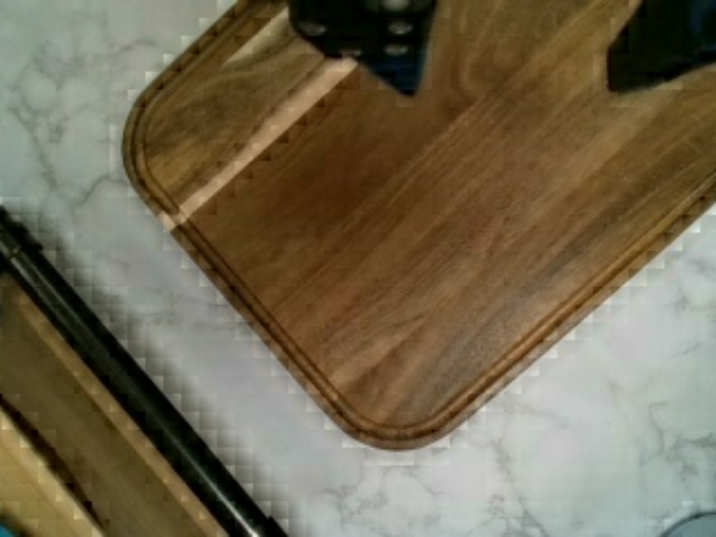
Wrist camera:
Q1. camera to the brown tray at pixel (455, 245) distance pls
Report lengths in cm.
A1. About 44.6 centimetres.

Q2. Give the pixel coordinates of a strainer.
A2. I can't find the strainer in this picture.

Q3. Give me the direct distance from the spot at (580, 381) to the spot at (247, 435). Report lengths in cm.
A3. About 22.3 centimetres apart.

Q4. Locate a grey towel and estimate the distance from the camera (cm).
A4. No grey towel in view, so I can't say.

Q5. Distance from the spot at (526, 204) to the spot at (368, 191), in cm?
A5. Close to 10.4 centimetres.

